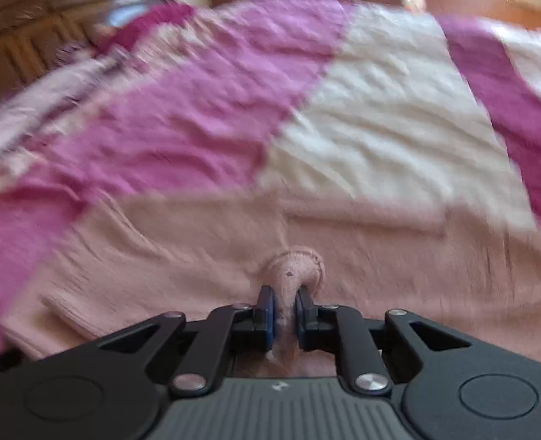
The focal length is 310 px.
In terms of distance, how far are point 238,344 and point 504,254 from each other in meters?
0.211

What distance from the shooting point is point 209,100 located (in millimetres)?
505

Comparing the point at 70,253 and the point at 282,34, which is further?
the point at 282,34

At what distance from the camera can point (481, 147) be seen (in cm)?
30.1

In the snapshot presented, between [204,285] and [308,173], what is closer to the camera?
[204,285]

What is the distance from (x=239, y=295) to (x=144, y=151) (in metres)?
0.274

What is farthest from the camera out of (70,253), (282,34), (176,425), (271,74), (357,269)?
(282,34)

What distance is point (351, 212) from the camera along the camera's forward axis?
9.67 inches

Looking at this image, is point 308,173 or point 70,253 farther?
point 308,173

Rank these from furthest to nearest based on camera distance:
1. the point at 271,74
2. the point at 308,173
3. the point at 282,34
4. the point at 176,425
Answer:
the point at 282,34 > the point at 271,74 > the point at 308,173 > the point at 176,425

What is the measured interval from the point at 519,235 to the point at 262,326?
227 millimetres

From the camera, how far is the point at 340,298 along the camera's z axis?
191mm

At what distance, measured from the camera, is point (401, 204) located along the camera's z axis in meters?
0.247

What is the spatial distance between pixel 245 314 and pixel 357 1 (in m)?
2.252

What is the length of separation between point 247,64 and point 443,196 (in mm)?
562

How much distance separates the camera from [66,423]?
0.038 metres

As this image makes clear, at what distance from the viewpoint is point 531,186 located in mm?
240

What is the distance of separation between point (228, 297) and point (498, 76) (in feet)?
2.339

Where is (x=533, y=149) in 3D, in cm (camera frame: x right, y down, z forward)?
(33.7, -9.0, 28.7)

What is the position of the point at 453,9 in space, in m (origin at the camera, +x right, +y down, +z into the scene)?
(1.190, -1.385, 1.431)

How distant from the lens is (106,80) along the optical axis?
0.773 meters

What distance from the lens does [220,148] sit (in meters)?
0.366

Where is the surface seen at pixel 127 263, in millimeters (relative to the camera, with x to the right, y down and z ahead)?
(-118, 36, 236)
